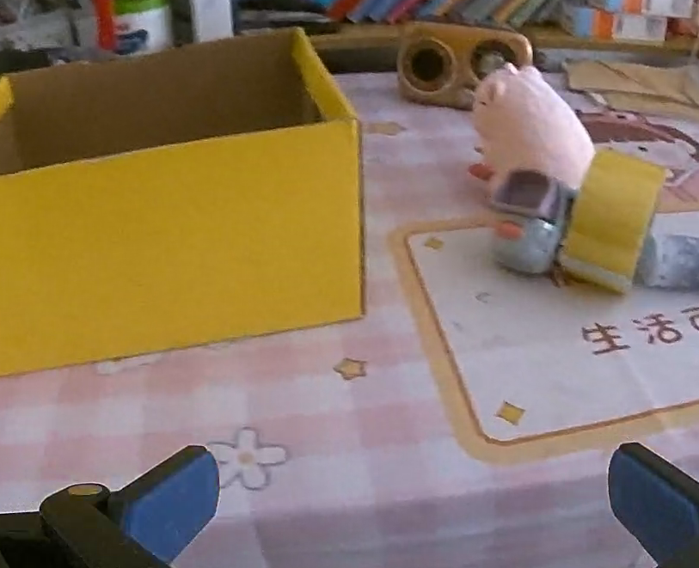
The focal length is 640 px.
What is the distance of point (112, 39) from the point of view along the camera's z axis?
2.283 ft

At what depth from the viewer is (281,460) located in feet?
0.914

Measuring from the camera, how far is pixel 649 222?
31.9cm

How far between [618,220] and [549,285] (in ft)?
0.229

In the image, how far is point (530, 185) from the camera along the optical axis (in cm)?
36.1

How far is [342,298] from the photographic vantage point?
0.345 meters

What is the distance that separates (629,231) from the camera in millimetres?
320

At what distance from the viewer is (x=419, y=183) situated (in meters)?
0.489

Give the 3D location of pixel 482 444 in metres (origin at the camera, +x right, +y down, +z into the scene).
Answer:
(0.060, 0.073, 0.280)

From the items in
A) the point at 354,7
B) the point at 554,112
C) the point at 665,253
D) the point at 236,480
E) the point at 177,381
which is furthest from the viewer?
the point at 354,7

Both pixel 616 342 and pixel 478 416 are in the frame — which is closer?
pixel 478 416

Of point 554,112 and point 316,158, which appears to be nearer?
point 316,158

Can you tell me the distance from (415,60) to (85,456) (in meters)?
0.489

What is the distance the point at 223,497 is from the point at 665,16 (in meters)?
0.817

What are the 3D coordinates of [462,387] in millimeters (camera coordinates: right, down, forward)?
(56, 51, 311)

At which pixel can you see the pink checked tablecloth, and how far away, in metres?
(380, 478), 0.268 metres

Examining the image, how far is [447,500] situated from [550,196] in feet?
0.616

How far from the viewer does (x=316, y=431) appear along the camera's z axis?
291 mm
